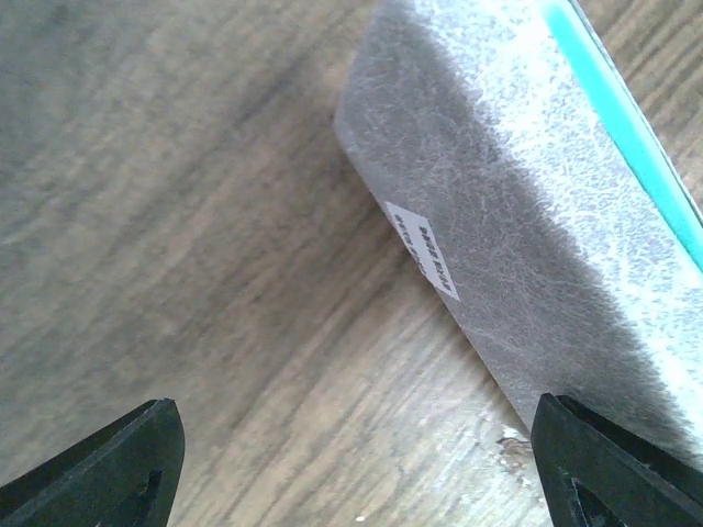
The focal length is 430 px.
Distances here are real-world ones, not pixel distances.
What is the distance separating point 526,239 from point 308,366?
93 millimetres

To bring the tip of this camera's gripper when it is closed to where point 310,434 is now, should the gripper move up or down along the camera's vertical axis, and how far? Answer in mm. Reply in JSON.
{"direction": "down", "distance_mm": 22}

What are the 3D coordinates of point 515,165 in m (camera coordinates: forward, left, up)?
(0.065, -0.024, 0.015)

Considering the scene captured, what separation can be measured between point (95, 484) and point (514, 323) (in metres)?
0.08

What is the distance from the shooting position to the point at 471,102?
2.55 inches

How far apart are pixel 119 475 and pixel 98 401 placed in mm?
84

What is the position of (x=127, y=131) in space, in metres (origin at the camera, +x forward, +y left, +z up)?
(0.136, 0.073, 0.043)

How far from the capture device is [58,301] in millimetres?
138

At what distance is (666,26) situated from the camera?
0.14m

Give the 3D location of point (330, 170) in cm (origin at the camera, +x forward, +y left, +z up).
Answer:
(14.1, 0.8, 3.2)

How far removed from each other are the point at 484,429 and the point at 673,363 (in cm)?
9.5

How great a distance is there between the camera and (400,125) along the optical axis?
8.5 cm

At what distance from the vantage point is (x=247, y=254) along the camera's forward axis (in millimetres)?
141

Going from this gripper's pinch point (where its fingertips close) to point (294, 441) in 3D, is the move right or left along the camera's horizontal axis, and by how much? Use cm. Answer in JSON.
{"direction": "left", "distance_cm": 2.1}

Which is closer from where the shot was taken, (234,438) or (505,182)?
(505,182)

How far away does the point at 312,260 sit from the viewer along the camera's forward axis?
14.3cm

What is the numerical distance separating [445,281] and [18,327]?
136mm

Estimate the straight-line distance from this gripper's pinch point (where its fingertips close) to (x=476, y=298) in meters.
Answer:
0.04

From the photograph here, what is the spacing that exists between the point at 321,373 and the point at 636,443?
3.77 inches

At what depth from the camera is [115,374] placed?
0.14 meters

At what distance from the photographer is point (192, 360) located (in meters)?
0.14

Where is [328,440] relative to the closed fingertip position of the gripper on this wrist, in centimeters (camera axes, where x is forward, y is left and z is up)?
(5.2, 1.0, -2.5)

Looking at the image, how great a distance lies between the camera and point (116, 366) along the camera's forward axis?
14.0cm

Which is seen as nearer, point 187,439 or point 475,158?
point 475,158
